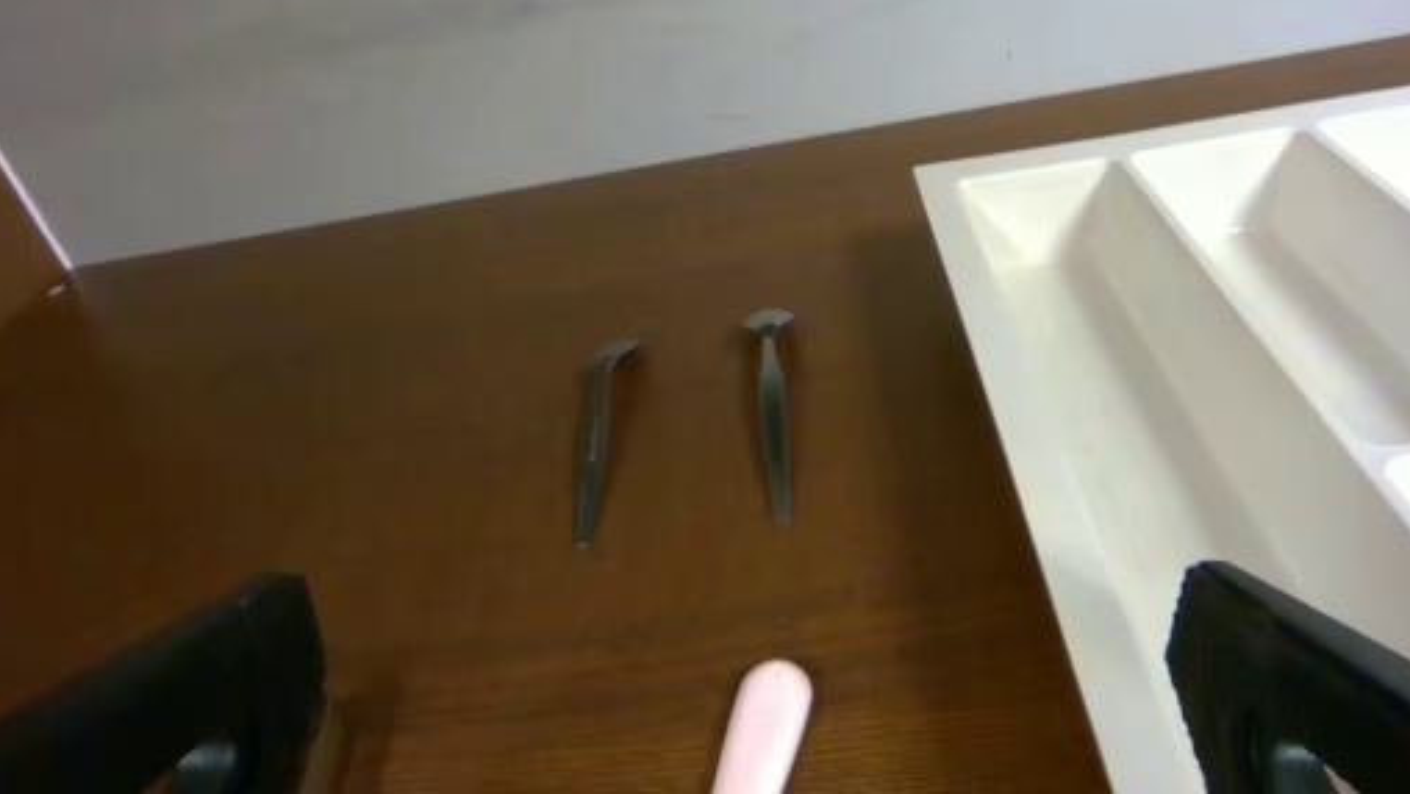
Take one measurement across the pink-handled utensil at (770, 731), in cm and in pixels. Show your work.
Real size ~ 1.9 cm
Edge pixels: (732, 722), (799, 739)
Size in the image = sqrt((799 - 732)**2 + (739 - 722)**2) = 69 px
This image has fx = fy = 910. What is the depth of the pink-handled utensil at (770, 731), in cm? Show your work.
Depth = focal length * real size / size in the image = 910 * 1.9 / 69 = 25.1 cm
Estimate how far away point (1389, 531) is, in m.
0.23
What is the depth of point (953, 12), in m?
0.57
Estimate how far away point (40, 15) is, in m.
0.58
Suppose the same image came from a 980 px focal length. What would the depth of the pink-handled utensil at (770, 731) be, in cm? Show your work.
Depth = focal length * real size / size in the image = 980 * 1.9 / 69 = 27.0 cm
